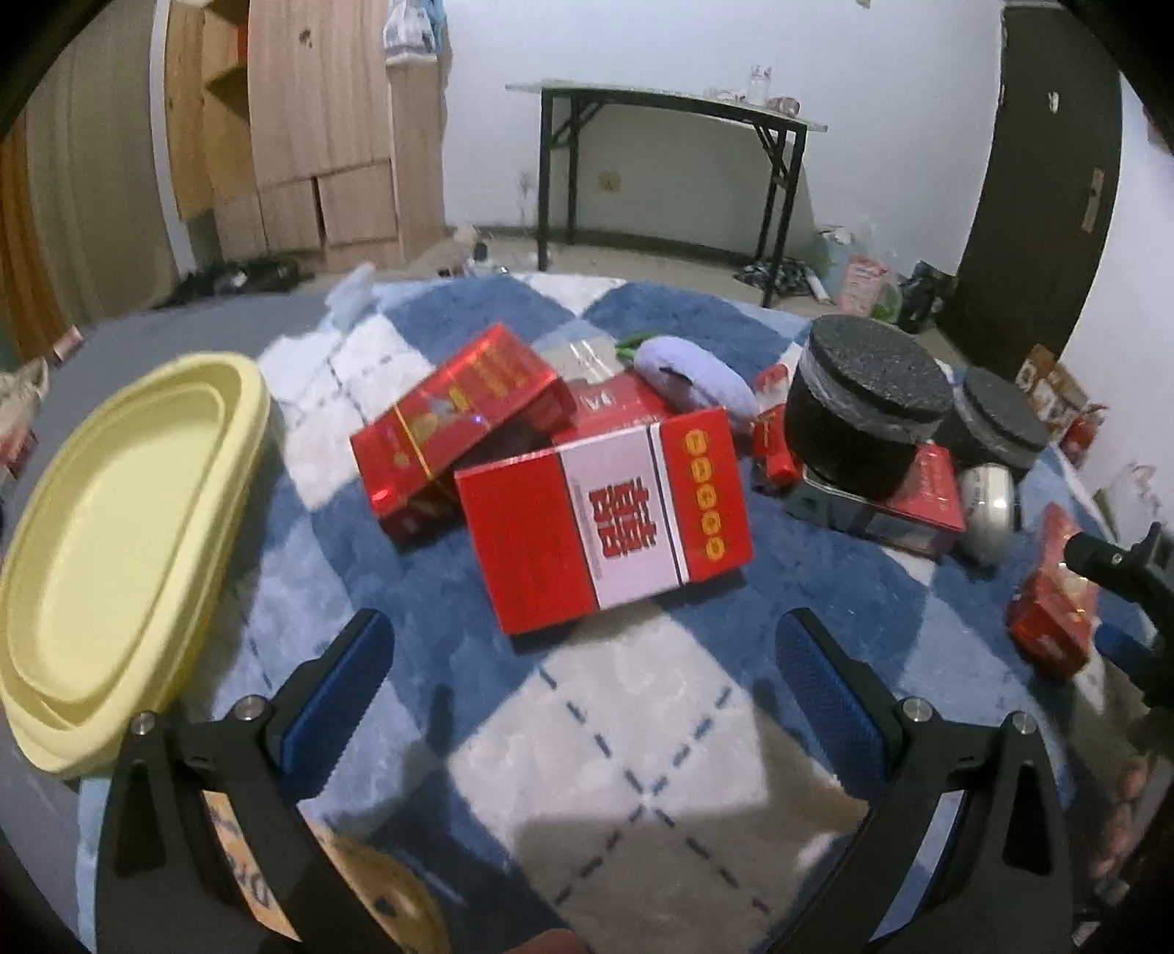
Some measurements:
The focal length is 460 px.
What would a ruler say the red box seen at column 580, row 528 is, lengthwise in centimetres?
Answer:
Best guess, 9.0 centimetres.
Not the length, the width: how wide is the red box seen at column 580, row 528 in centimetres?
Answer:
That'd be about 5.5 centimetres.
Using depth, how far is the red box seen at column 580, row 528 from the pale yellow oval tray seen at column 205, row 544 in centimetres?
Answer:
The distance is about 15.0 centimetres.
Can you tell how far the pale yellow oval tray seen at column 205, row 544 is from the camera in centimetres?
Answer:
Roughly 13.4 centimetres.
